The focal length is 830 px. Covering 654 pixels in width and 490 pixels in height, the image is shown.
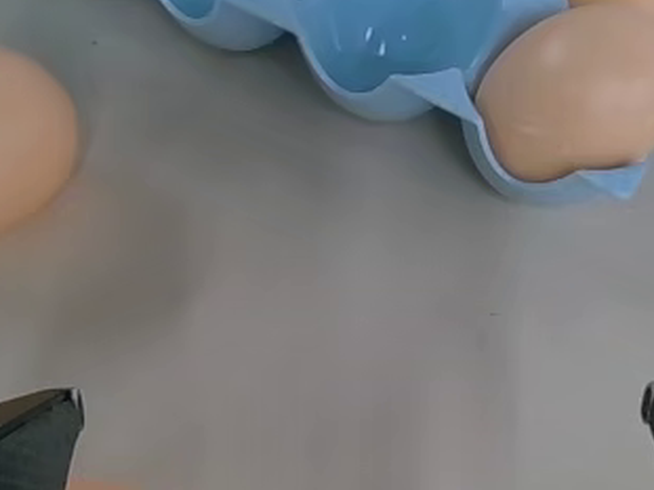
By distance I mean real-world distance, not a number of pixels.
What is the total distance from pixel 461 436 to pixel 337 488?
0.029 meters

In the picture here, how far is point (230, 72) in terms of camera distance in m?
0.230

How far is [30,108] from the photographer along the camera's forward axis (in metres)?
0.189

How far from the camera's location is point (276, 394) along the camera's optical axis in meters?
0.178

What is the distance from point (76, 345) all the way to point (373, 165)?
8.5 cm

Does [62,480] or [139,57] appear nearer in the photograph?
[62,480]

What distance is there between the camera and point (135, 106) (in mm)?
223

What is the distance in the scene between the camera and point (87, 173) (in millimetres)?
210

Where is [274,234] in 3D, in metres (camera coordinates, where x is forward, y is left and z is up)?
(0.202, 0.013, 0.002)

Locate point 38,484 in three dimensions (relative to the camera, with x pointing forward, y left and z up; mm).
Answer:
(87, 31, -26)

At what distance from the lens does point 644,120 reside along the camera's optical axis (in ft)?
0.664

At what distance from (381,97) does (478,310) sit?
6.0 centimetres

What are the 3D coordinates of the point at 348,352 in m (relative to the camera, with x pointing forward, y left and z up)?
(0.185, -0.005, -0.024)

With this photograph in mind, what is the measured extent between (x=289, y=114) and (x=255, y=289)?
0.172 ft

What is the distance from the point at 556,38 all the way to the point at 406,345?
8.2 centimetres

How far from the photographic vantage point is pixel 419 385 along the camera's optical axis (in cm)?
18.1

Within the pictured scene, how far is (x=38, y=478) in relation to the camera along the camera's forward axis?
0.087 m

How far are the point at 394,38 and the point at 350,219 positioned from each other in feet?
0.200

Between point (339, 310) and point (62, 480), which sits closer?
point (62, 480)

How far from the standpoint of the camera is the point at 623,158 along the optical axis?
0.680 feet

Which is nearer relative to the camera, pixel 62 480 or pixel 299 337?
pixel 62 480
